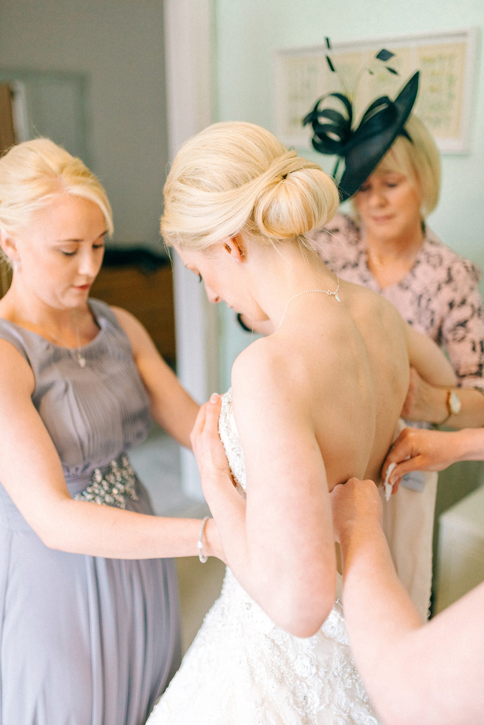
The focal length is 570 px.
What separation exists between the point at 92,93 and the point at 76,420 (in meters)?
4.57

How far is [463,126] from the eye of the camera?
1677mm

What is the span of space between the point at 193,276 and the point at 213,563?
1327mm

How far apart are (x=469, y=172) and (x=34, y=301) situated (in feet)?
4.23

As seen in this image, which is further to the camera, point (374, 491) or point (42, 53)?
point (42, 53)

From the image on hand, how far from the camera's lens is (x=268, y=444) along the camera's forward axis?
0.73 meters

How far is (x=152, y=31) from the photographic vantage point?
5.07 metres

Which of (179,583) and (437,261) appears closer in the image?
(437,261)

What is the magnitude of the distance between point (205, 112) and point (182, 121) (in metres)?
0.11

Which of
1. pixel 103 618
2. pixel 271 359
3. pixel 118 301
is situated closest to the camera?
pixel 271 359

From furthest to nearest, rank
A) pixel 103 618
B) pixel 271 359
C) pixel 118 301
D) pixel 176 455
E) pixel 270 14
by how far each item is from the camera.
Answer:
1. pixel 118 301
2. pixel 176 455
3. pixel 270 14
4. pixel 103 618
5. pixel 271 359

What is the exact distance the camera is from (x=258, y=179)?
0.88 meters

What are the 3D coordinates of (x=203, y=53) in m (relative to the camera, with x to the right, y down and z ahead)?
(-0.16, -1.32, 2.43)

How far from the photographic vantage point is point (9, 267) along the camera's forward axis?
1437 mm

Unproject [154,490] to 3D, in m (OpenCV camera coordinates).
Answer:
(-0.48, 0.71, 3.15)

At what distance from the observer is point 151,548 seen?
108cm

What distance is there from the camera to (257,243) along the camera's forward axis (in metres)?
0.94

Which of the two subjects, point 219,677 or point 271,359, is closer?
point 271,359

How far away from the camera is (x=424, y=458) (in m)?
1.15

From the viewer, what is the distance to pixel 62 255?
4.15ft

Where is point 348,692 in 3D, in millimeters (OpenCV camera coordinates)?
(183, 570, 981)

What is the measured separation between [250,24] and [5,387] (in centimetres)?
191

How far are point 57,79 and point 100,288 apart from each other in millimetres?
1882
